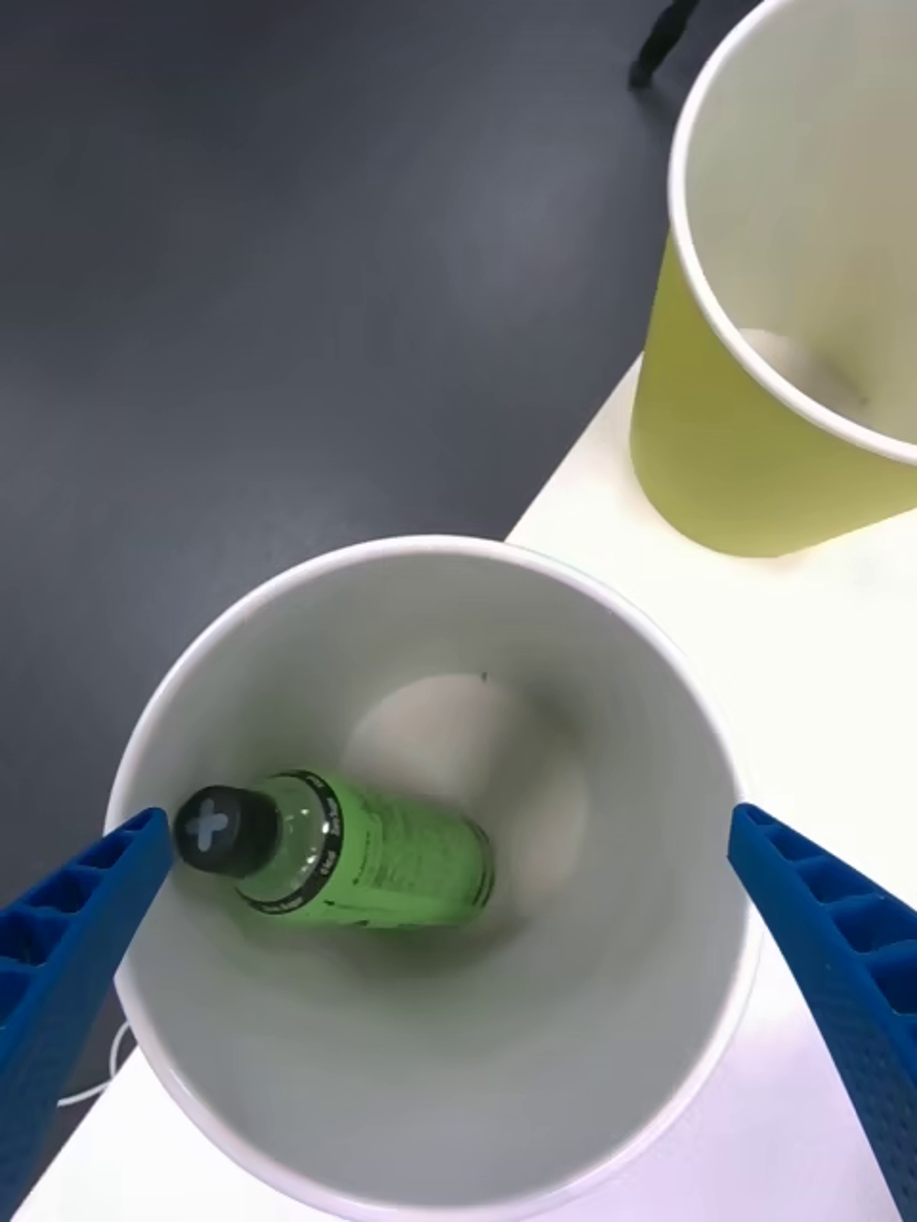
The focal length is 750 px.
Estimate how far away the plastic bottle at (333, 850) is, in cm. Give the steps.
Real span: about 5.3 cm
Edges: (329, 924), (337, 779)
Span in pixels = sqrt((337 - 329)^2 + (924 - 779)^2) = 145 px
Depth = focal length * real span / span in pixels = 750 * 5.3 / 145 = 27.4 cm
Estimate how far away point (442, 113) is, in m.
1.36
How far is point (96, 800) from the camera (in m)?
1.17
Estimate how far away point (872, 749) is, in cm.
45.2
